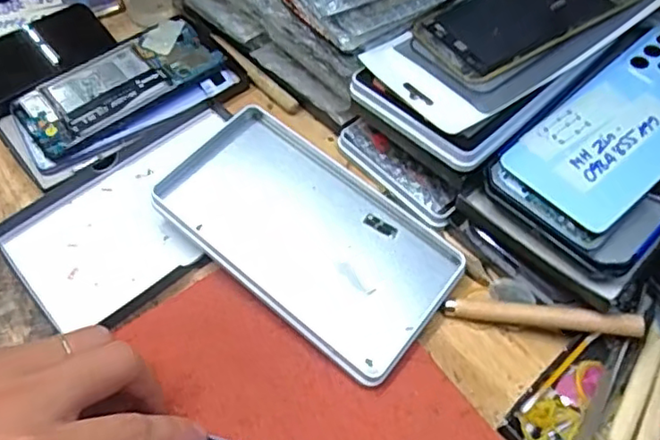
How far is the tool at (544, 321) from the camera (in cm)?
34.9
